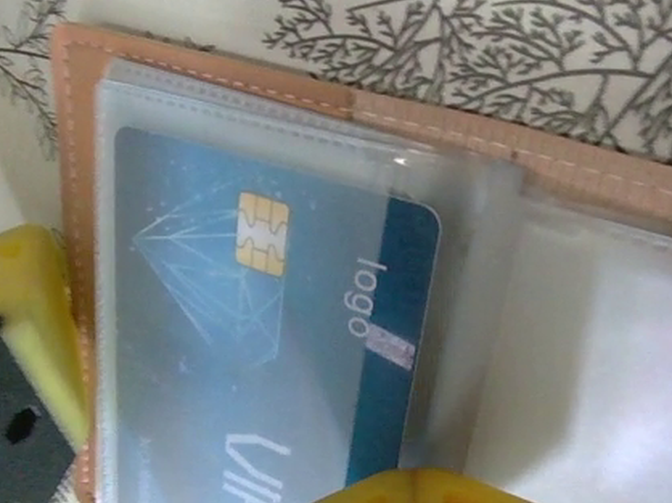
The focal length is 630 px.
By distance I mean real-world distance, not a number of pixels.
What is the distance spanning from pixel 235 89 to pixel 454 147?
1.51 inches

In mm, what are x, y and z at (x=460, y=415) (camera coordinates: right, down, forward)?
(18, 23, 88)

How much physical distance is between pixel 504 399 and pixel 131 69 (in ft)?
0.250

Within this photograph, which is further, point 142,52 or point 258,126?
point 142,52

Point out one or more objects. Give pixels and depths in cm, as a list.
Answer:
- card holder [611, 184]: 7.3 cm

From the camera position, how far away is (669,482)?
77 millimetres

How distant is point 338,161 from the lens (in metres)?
0.083

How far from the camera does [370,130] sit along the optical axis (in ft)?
0.274

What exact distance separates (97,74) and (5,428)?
0.199ft

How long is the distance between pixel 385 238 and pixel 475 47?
0.027 m

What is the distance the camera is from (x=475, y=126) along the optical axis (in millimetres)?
81

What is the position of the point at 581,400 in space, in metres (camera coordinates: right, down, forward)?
(0.033, 0.020, 0.081)

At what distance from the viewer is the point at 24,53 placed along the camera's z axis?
126 millimetres

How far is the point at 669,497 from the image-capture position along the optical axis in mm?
77

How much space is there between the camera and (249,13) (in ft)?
0.318

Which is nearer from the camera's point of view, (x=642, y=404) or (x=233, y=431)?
(x=642, y=404)

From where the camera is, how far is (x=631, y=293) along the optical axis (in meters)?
0.074
